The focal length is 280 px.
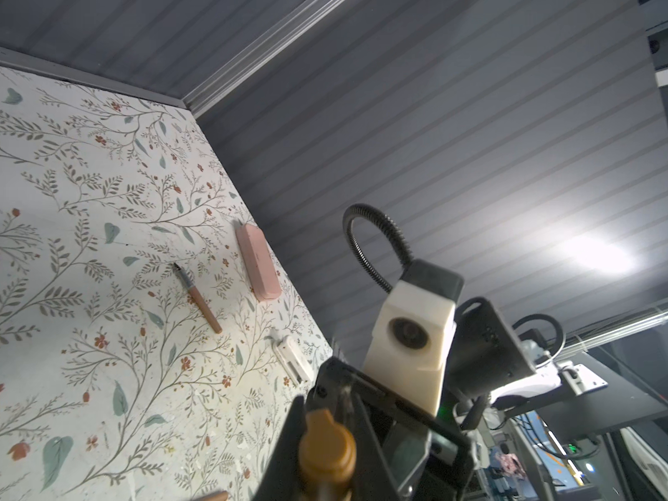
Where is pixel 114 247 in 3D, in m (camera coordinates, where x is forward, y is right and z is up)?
(0.337, -0.273, 0.004)

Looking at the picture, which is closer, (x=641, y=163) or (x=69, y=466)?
(x=69, y=466)

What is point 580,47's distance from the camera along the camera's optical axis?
61.0 cm

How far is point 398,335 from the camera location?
0.473ft

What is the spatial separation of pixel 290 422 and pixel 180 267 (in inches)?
15.98

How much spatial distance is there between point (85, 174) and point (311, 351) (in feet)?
1.764

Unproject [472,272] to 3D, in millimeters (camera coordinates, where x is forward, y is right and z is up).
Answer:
(775, 371, -57)

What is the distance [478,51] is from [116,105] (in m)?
0.716

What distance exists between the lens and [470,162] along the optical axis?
0.694m

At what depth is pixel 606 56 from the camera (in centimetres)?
61.1

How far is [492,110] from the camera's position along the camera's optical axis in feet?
2.158

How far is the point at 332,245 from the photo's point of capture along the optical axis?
30.94 inches

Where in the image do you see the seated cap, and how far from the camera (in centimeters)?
(328,441), 6.5 centimeters

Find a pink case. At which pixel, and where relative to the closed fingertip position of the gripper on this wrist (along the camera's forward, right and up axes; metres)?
(259,261), offset (0.495, -0.155, 0.027)

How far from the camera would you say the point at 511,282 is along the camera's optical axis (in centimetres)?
77.3

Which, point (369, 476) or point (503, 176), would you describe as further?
point (503, 176)

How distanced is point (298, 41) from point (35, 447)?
755 millimetres

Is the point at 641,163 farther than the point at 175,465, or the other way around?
the point at 641,163

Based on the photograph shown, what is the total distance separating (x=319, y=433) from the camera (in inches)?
2.63
